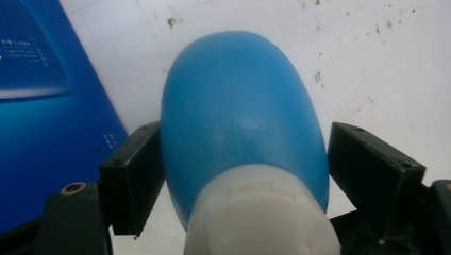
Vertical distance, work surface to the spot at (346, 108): 0.0 centimetres
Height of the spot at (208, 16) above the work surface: 0.0 centimetres
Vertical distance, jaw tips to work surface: 11.9 centimetres
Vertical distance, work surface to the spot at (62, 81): 5.3 centimetres
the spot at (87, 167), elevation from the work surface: 7.4 centimetres
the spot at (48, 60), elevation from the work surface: 5.6 centimetres
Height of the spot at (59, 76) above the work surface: 5.4 centimetres
